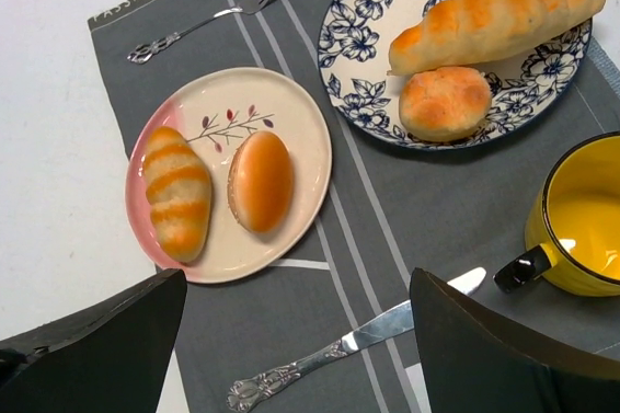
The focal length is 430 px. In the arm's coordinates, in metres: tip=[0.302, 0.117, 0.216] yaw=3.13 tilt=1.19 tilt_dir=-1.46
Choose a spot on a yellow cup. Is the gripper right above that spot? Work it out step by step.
Yellow cup: at (595, 226)
Where the gripper would land: (383, 324)
Offset right in the image ≈ 0.155 m
Offset up in the image ≈ 0.066 m
Image right, in the arm's axes = (cos(yaw), sin(yaw)) = (cos(3.13), sin(3.13)) = (-1.000, 0.012)
Image up, in the arm's axes = (-sin(yaw), cos(yaw)) = (-0.012, -1.000)
Move = offset right × image right + offset up × image up = 0.155 × (-1.000, 0.012) + 0.066 × (-0.012, -1.000) = (-0.156, -0.064) m
Goal = tip + move = (0.302, 0.117) + (-0.156, -0.064) = (0.146, 0.053) m
Distance to move = √((-0.156)² + (-0.064)²) = 0.169 m
Lined up (within 0.02 m)? 0.169 ≥ 0.02, so no
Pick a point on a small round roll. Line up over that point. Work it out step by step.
Small round roll: at (444, 101)
Where the gripper would land: (383, 324)
Offset right in the image ≈ 0.058 m
Offset up in the image ≈ 0.156 m
Image right, in the arm's axes = (cos(yaw), sin(yaw)) = (cos(3.13), sin(3.13)) = (-1.000, 0.012)
Image up, in the arm's axes = (-sin(yaw), cos(yaw)) = (-0.012, -1.000)
Move = offset right × image right + offset up × image up = 0.058 × (-1.000, 0.012) + 0.156 × (-0.012, -1.000) = (-0.060, -0.155) m
Goal = tip + move = (0.302, 0.117) + (-0.060, -0.155) = (0.242, -0.038) m
Distance to move = √((-0.060)² + (-0.155)²) = 0.166 m
Lined up already (within 0.02 m)? 0.166 ≥ 0.02, so no
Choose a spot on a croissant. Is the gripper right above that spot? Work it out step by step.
Croissant: at (513, 8)
Where the gripper would land: (383, 324)
Offset right in the image ≈ 0.108 m
Offset up in the image ≈ 0.205 m
Image right, in the arm's axes = (cos(yaw), sin(yaw)) = (cos(3.13), sin(3.13)) = (-1.000, 0.012)
Image up, in the arm's axes = (-sin(yaw), cos(yaw)) = (-0.012, -1.000)
Move = offset right × image right + offset up × image up = 0.108 × (-1.000, 0.012) + 0.205 × (-0.012, -1.000) = (-0.110, -0.204) m
Goal = tip + move = (0.302, 0.117) + (-0.110, -0.204) = (0.192, -0.087) m
Distance to move = √((-0.110)² + (-0.204)²) = 0.232 m
Lined up (within 0.02 m)? 0.232 ≥ 0.02, so no
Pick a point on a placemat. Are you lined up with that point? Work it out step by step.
Placemat: at (444, 213)
Where the gripper would land: (383, 324)
Offset right in the image ≈ 0.052 m
Offset up in the image ≈ 0.086 m
Image right, in the arm's axes = (cos(yaw), sin(yaw)) = (cos(3.13), sin(3.13)) = (-1.000, 0.012)
Image up, in the arm's axes = (-sin(yaw), cos(yaw)) = (-0.012, -1.000)
Move = offset right × image right + offset up × image up = 0.052 × (-1.000, 0.012) + 0.086 × (-0.012, -1.000) = (-0.053, -0.085) m
Goal = tip + move = (0.302, 0.117) + (-0.053, -0.085) = (0.249, 0.032) m
Distance to move = √((-0.053)² + (-0.085)²) = 0.100 m
Lined up (within 0.02 m)? 0.100 ≥ 0.02, so no
